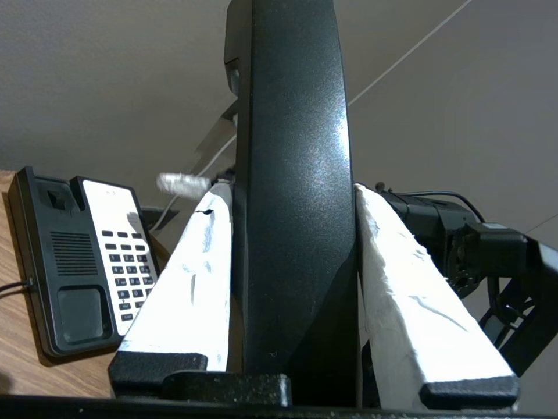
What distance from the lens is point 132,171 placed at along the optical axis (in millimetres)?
706

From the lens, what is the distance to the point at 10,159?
509 mm

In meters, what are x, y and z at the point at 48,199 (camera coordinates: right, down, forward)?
(-0.259, -0.011, 0.407)

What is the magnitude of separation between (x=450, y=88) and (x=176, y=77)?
0.61 m

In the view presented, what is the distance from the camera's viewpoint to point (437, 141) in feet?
2.82

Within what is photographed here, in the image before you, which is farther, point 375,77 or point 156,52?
point 375,77

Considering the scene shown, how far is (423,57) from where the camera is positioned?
2.980ft

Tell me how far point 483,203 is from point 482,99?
0.22 metres

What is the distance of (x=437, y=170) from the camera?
2.783 ft

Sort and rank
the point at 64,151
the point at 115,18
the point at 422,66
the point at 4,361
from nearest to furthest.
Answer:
the point at 4,361 → the point at 115,18 → the point at 64,151 → the point at 422,66

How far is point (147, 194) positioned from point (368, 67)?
1.889ft

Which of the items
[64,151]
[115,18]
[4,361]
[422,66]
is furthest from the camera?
[422,66]

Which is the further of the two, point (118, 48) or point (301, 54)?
point (118, 48)

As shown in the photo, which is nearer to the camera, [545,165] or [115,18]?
[115,18]

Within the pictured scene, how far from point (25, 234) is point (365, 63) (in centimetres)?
75.6

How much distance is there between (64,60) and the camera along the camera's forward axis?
0.44 m

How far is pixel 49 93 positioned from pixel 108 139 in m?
0.14

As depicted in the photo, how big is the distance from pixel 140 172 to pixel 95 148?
137mm

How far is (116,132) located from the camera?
0.60 m

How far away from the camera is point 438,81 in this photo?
34.67 inches

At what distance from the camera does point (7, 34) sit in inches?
14.97

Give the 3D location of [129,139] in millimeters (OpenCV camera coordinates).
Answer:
(-255, -118, 628)

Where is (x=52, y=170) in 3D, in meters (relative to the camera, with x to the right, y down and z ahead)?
(-0.360, -0.062, 0.577)
